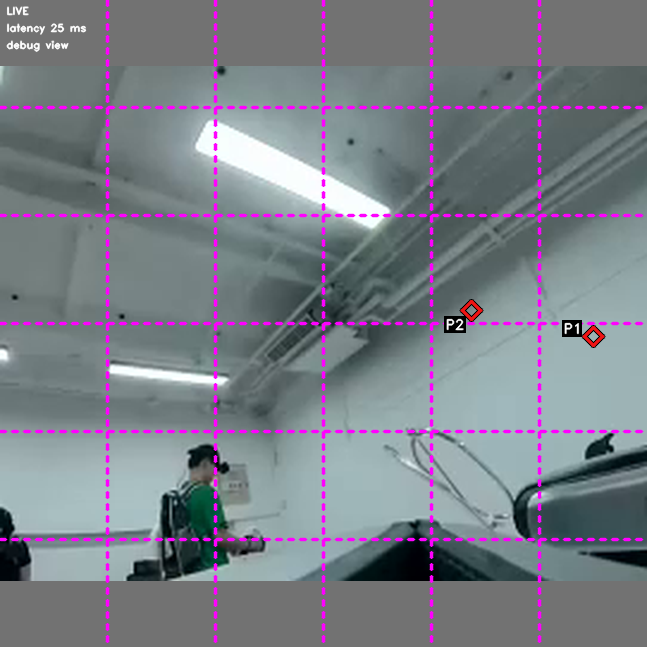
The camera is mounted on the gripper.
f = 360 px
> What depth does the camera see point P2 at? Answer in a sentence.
Its depth is about 3.11 m.
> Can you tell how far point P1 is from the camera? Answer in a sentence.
That's 2.19 m.
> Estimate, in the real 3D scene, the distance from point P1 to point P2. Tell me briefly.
Straight line: 1.14 m.
